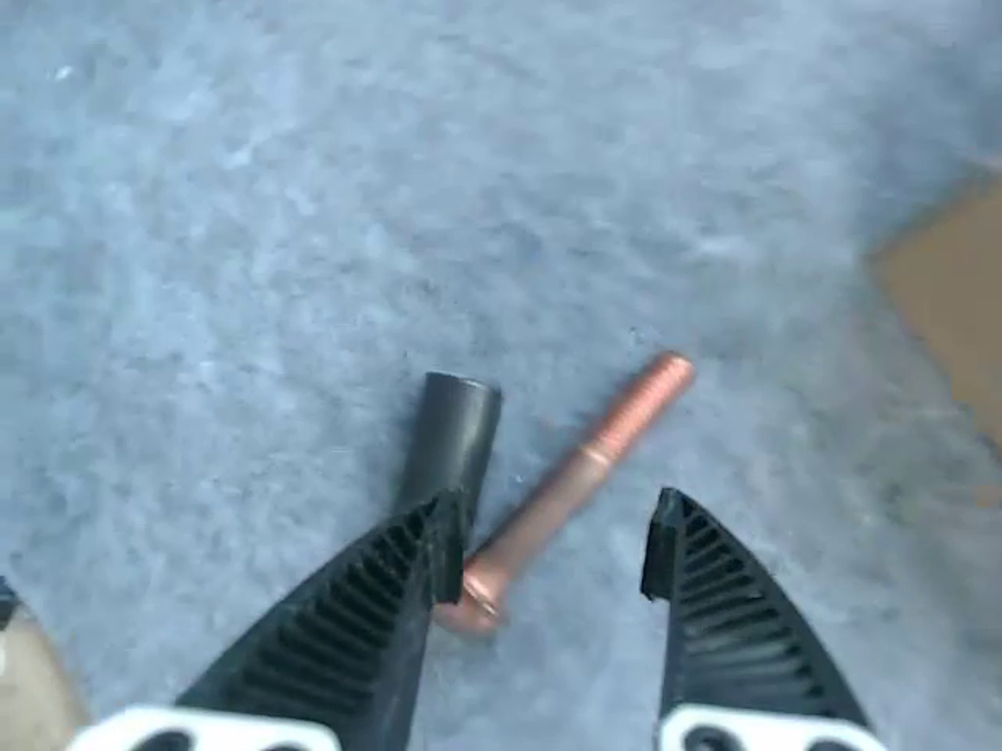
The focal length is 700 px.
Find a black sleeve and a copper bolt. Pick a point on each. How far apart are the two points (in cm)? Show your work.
Black sleeve: pixel (454, 437), depth ≈ 14.5 cm
Copper bolt: pixel (572, 473), depth ≈ 14.9 cm
Offset in the image plane ≈ 2.6 cm
Depth offset = 14.9 - 14.5 = 0.4 cm
Straight-line distance = sqrt(offset in the image plane^2 + depth offset^2) = sqrt(2.6^2 + 0.4^2) = 2.6 cm
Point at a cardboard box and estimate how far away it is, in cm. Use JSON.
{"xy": [958, 296], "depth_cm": 13.5}
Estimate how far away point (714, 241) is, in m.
0.162
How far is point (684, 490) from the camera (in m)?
0.156
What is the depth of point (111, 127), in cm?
17.1
